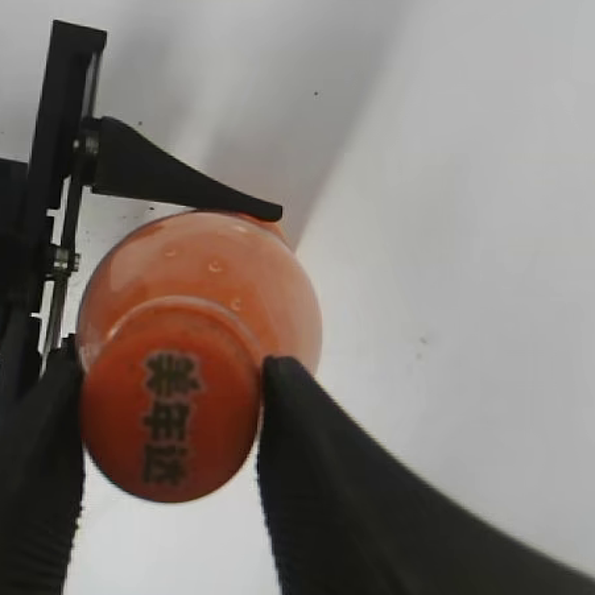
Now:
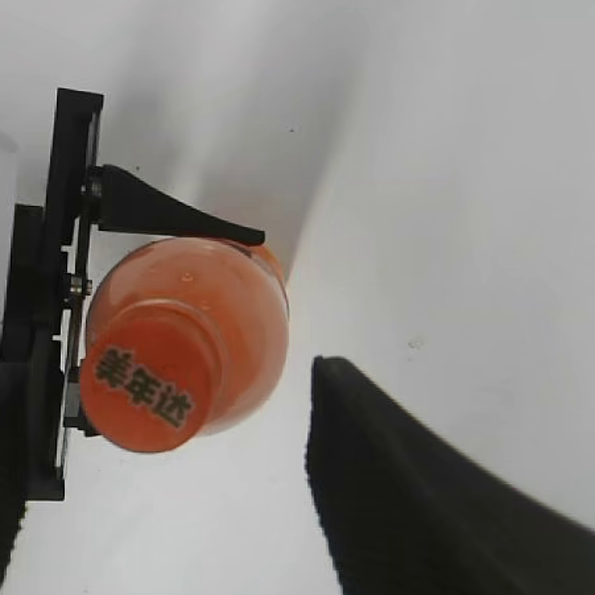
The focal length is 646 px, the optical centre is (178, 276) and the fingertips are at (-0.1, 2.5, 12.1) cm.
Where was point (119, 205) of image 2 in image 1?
[118, 166]
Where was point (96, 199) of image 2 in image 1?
[91, 157]
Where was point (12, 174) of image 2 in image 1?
out of view
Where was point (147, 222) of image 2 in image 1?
[151, 188]
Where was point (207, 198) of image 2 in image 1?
[215, 161]
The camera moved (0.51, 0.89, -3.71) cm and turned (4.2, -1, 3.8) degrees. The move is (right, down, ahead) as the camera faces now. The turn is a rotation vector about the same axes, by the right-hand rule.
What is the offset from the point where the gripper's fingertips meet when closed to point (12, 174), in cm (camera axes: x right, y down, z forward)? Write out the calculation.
Match in image 1: out of view, so can't triangulate
Depth ≈ 18.9 cm
Right of the camera = (x - centre x) × depth / focal length = (12 - 178) × 18.9 / 646 = -4.9 cm
Down from the camera = (y - centre y) × depth / focal length = (174 - 276) × 18.9 / 646 = -3.0 cm
Offset = (right, down, depth) - fingertips = (-4.9, -3.0, 18.9) - (-0.1, 2.5, 12.1) = (-4.8, -5.5, 6.8) cm
If I closed now, would that point be between the fingertips? no
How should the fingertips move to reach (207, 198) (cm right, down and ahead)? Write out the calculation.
Match in image 1: (215, 161)
Lens distortion: small
Without the rotation = (215, 161) rotated by (-4.2, 1, -3.8) degrees = (220, 207)
Shift in x = 220 - 207 = 13 px
Pixels from centre = 220 - 178 = 42 px
Depth = (focal length × move right - pixels from centre × move ahead) / shift = (646 × 0.51 - 42 × (-3.71)) / 13 = (329.46 - (-155.82)) / 13 = 485.28 / 13 = 37.3 cm
Right of the camera = (x - centre x) × depth / focal length = (207 - 178) × 37.3 / 646 = 1.7 cm
Down from the camera = (y - centre y) × depth / focal length = (198 - 276) × 37.3 / 646 = -4.5 cm
Offset = (right, down, depth) - fingertips = (1.7, -4.5, 37.3) - (-0.1, 2.5, 12.1) = (1.8, -7.0, 25.2) cm
If I closed now, would that point be between the fingertips? no
